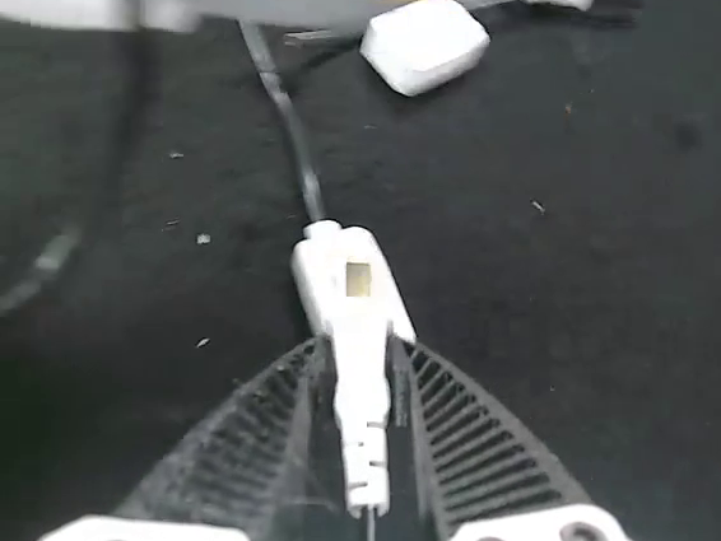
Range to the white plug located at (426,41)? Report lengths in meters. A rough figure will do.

It's roughly 0.25m from the lens.

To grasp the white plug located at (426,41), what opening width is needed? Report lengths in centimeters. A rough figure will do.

It measures about 4cm.

